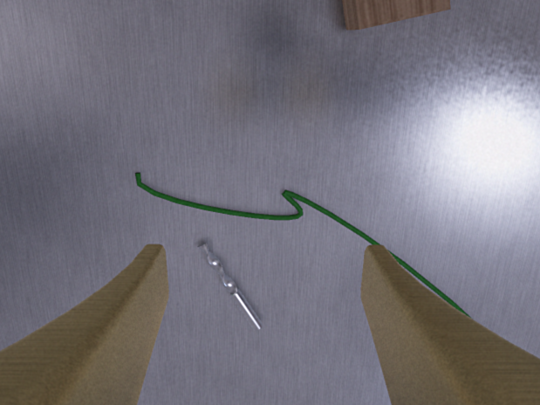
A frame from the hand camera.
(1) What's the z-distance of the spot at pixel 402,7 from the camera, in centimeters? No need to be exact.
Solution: Roughly 19 centimeters from the viewpoint.
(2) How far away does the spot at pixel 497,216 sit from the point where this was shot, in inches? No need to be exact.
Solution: Its depth is about 11 inches.
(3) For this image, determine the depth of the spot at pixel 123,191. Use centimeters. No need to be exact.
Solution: The spot at pixel 123,191 sits about 26 centimeters away.
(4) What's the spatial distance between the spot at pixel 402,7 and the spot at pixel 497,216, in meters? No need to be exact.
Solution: Estimated: 0.14 meters.
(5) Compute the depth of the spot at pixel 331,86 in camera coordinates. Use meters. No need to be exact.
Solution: About 0.24 meters from the camera.
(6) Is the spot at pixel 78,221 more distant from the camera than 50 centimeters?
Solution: No.
